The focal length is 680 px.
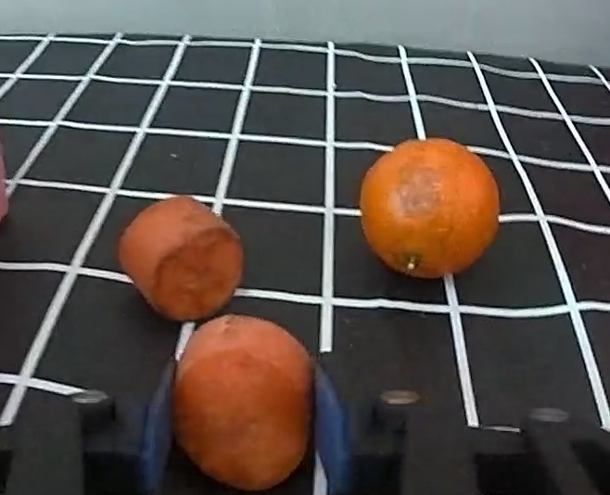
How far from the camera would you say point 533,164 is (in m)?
0.276

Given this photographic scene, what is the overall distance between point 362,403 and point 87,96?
24.4 centimetres

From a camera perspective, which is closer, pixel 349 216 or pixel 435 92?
pixel 349 216

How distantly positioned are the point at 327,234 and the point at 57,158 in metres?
0.111

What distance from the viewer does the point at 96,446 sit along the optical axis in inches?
3.44

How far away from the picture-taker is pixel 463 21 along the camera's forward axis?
38.3cm

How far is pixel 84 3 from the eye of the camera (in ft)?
1.243

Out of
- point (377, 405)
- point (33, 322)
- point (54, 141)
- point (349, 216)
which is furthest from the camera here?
point (54, 141)

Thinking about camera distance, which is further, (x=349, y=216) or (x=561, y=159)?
(x=561, y=159)

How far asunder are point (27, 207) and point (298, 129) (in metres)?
0.116

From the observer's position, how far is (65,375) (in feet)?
0.559

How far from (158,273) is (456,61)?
0.784 feet

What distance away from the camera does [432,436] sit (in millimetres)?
86

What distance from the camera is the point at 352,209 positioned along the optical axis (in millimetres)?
242

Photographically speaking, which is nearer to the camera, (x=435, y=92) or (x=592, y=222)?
(x=592, y=222)

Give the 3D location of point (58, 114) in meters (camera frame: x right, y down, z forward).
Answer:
(-0.108, -0.058, 0.284)

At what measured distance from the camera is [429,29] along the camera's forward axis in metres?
0.386

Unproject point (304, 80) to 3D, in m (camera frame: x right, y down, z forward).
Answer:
(0.000, -0.080, 0.324)

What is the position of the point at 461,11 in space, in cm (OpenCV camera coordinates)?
(9.3, -13.6, 38.0)

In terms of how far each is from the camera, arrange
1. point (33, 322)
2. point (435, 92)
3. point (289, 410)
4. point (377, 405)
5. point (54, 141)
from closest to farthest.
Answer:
point (377, 405) → point (289, 410) → point (33, 322) → point (54, 141) → point (435, 92)

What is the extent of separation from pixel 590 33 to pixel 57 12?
327mm

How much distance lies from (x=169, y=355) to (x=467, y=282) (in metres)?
0.095

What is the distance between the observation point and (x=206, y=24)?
386 millimetres
